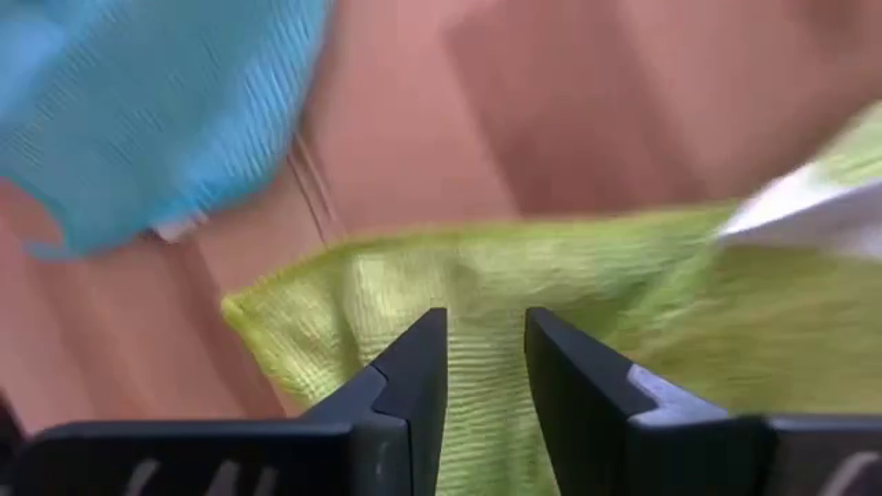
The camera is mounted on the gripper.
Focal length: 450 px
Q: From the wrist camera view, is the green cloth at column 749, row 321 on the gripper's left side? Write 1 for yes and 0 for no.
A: 0
